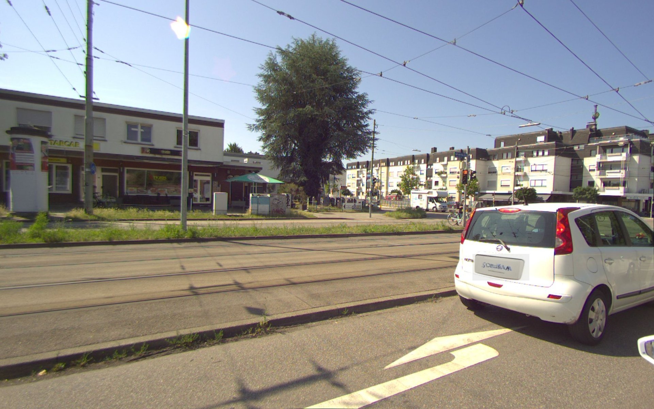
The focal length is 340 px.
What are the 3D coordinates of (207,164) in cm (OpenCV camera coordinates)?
(-1041, -348, 2855)

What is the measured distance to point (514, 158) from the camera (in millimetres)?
67266

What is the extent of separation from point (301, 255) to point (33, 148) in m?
16.1

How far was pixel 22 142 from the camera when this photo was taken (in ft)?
51.6

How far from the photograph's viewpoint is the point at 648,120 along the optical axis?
51.7ft

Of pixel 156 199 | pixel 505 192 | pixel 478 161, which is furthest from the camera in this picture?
pixel 478 161

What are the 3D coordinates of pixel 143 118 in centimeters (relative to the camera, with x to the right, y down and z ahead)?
(-1347, -614, 2423)

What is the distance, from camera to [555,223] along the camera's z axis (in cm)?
377

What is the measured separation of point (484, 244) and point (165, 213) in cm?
1910

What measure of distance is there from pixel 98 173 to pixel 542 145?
6969cm

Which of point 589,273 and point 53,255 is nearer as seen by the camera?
point 589,273

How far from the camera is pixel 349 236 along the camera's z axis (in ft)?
40.2

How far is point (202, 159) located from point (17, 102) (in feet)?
36.8

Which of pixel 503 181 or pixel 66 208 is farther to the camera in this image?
pixel 503 181

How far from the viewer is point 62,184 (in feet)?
78.8

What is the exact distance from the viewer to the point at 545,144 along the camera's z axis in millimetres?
62916

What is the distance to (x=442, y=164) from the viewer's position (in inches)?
3114

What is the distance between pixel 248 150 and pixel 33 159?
43003 millimetres

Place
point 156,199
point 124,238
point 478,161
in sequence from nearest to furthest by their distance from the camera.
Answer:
point 124,238 → point 156,199 → point 478,161

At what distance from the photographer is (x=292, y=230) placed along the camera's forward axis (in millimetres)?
11922

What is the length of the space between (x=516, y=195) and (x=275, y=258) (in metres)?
65.2

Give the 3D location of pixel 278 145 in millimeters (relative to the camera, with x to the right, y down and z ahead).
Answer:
(-5632, -6460, 36897)

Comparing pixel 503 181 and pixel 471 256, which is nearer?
pixel 471 256
